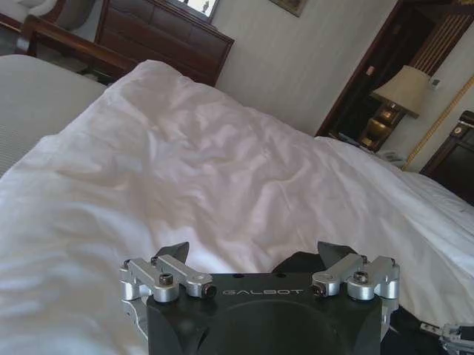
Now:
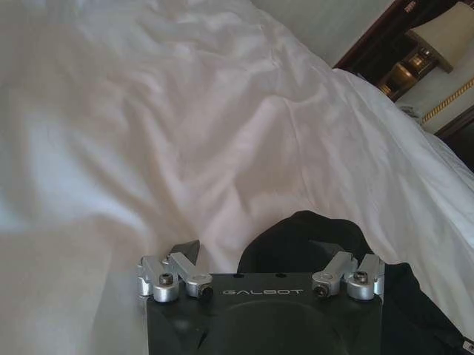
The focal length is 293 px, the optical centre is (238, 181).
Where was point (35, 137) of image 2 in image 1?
[163, 237]
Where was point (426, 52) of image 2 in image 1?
[392, 106]
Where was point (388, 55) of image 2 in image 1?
[363, 111]
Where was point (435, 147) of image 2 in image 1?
[412, 186]
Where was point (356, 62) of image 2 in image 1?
[336, 124]
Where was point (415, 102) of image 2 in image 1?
[397, 147]
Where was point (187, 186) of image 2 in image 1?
[233, 249]
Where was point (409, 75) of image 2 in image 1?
[383, 126]
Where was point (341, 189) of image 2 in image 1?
[326, 236]
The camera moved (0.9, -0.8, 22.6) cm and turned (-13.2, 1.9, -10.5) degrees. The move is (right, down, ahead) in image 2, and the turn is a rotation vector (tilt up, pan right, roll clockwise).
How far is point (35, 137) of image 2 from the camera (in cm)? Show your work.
In image 1: (163, 237)
Lens distortion: small
Corrected for the turn = (163, 237) rotated by (13.2, -1.9, 10.5) degrees = (151, 154)
Disparity in x = 151 - 35 = 116 px
Pixels from centre = 151 - 238 = -87 px
Depth = (focal length * move right - pixels from centre * move ahead) / disparity = (293 * 0.9 - (-87) * 22.6) / 116 = (263.7 - (-1966.2)) / 116 = 2229.9 / 116 = 19.2 cm
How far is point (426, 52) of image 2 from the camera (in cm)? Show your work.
In image 1: (392, 106)
Lens distortion: small
Corrected for the turn = (392, 106) rotated by (13.2, -1.9, 10.5) degrees = (409, 62)
Disparity in x = 409 - 426 = -17 px
Pixels from centre = 409 - 238 = 171 px
Depth = (focal length * move right - pixels from centre * move ahead) / disparity = (293 * 0.9 - 171 * 22.6) / (-17) = (263.7 - 3864.6) / (-17) = -3600.9 / (-17) = 211.8 cm
